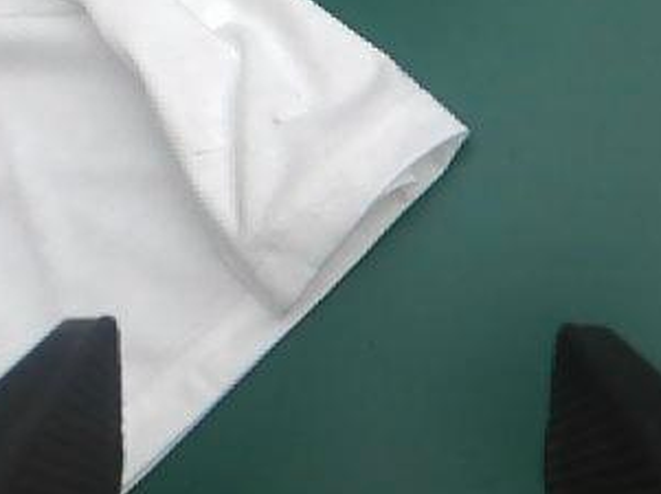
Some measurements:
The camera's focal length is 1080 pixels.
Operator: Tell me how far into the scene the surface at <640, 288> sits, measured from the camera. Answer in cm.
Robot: 35.8 centimetres
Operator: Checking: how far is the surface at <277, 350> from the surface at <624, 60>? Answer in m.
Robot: 0.155 metres
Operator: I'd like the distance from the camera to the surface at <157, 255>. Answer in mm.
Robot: 389 millimetres
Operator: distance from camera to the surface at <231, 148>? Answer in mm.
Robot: 386 millimetres
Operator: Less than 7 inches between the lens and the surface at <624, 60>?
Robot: no
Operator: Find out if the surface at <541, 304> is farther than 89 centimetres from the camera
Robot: no
